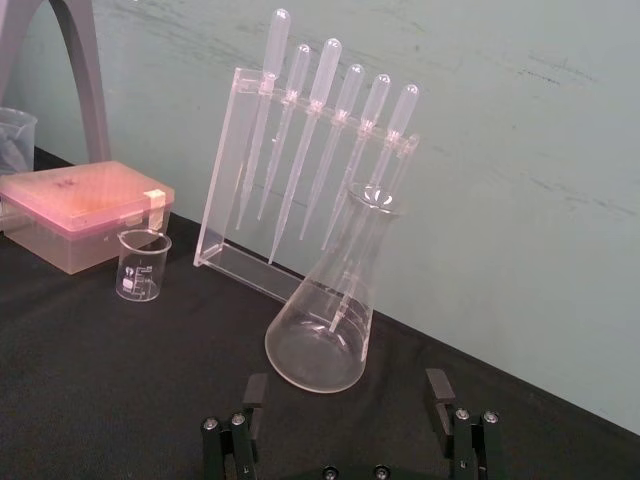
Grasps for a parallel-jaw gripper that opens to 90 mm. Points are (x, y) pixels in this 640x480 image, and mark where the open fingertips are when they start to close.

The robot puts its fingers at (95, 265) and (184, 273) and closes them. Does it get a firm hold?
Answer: Yes

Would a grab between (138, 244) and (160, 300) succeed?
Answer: Yes

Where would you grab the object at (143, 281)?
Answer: [[100, 266], [179, 273]]

